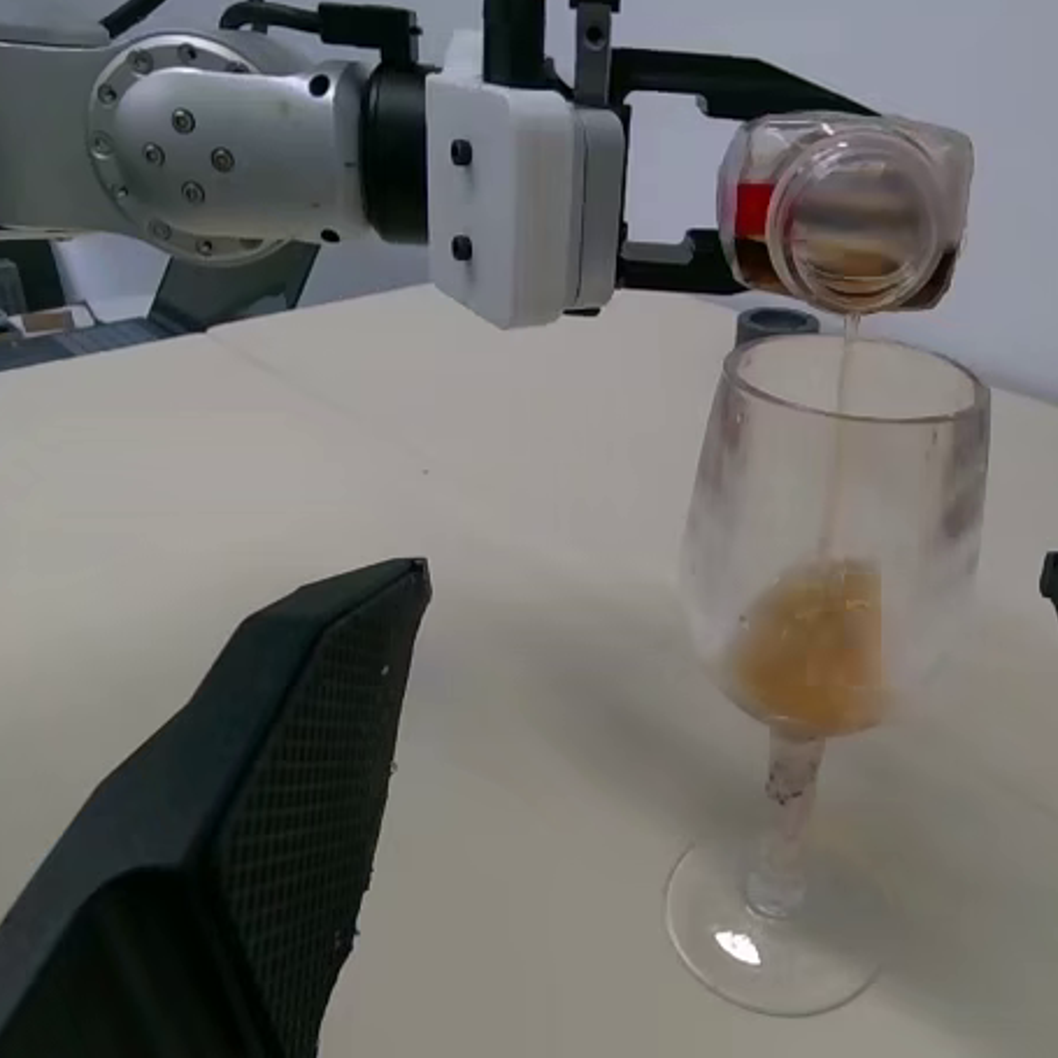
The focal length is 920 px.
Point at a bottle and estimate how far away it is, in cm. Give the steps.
Position in the image: (847, 254)
Edges: (719, 213), (966, 213)
Apparent span = 966 - 719 = 247 px
Actual span ≈ 5.4 cm
Distance = focal length * actual span / apparent span = 920 * 5.4 / 247 = 20.1 cm
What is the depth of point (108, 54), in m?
0.23
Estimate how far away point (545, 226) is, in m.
0.21
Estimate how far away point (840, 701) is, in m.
0.23
